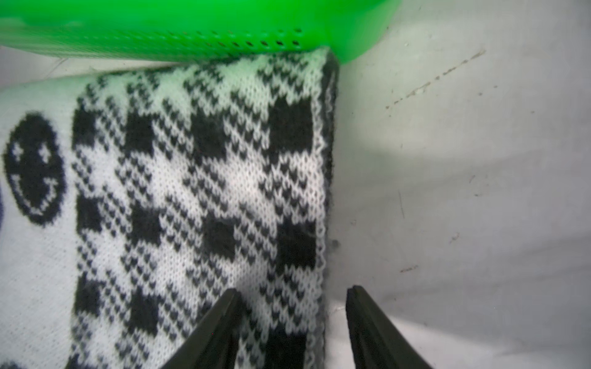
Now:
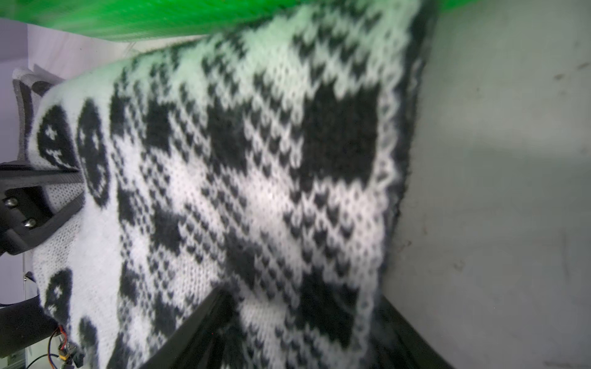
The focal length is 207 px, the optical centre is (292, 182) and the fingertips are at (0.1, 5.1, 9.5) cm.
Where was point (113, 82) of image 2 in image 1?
[76, 97]
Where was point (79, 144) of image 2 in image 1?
[10, 160]
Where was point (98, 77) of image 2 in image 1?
[47, 91]
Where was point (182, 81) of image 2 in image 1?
[165, 97]
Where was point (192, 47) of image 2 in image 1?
[169, 72]
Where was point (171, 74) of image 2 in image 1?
[152, 91]
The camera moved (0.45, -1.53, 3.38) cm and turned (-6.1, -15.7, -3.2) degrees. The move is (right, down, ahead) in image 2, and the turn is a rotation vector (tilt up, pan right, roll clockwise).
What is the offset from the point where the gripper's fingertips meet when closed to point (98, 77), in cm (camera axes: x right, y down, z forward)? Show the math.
Match in image 1: (47, 91)
Lens distortion: small
With the camera's turn undone = (47, 91) rotated by (6.1, 15.7, 3.2) degrees = (149, 78)
Disparity in x = 149 − 98 = 51 px
Pixels from centre = 149 − 292 = -143 px
Depth = (focal length × move right − pixels from centre × move ahead) / disparity = (207 × 0.45 − (-143) × 3.38) / 51 = (93.15 − (-483.34)) / 51 = 576.49 / 51 = 11.3 cm
Right of the camera ≈ -10.6 cm
Down from the camera ≈ -5.4 cm
From the fingertips = (right, down, depth) − fingertips = (-10.6, -5.4, 11.3) − (0.1, 5.1, 9.5) = (-10.7, -10.5, 1.8) cm
Would closing now pinch that exact spot? no
